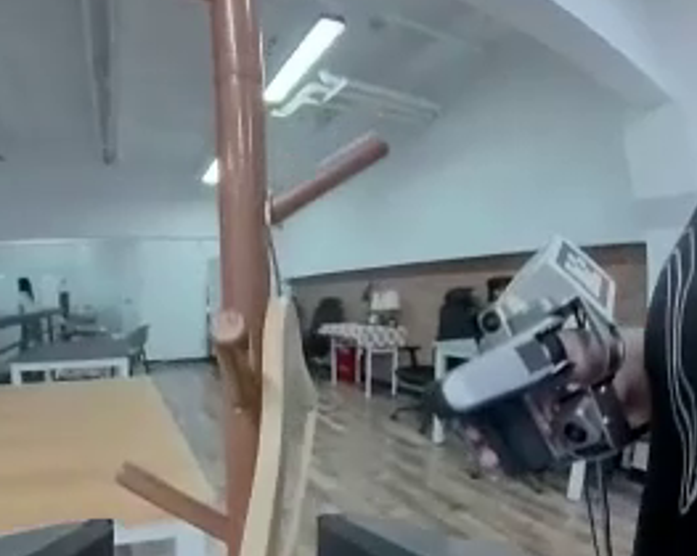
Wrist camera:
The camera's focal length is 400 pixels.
Give me the range from the camera to point (314, 319). No need to be exact. -> ~5.4 m
Straight-line distance, point (165, 101) to point (428, 305)? No need to be exact. -> ~3.5 m
how much farther is point (165, 101) compared to point (144, 54)
No need to be exact. -> ~0.9 m
distance from camera to point (428, 305)? No need to be exact. -> ~4.0 m
